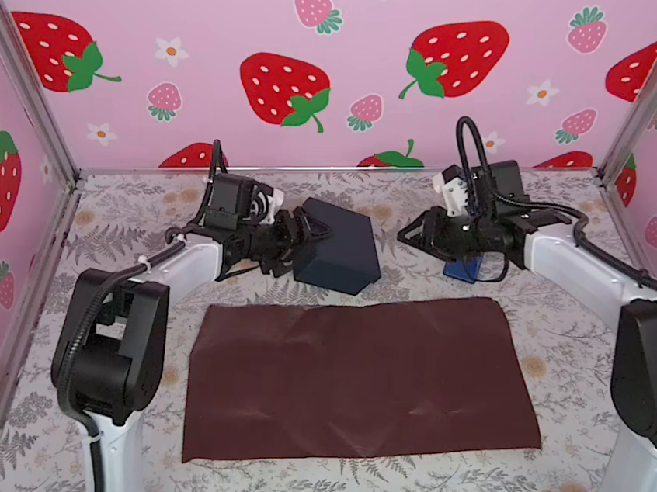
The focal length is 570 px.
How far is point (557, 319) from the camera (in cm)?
101.1
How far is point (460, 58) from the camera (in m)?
1.069
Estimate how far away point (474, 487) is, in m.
0.832
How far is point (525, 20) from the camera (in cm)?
101.7
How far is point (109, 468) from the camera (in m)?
0.592
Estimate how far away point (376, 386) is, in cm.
92.7
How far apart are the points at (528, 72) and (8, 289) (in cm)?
106.8
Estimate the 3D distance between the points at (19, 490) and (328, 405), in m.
0.473
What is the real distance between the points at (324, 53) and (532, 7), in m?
0.375
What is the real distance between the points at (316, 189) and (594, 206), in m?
0.586
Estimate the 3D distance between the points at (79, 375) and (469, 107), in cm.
89.4
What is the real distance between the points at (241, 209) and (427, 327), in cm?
40.3
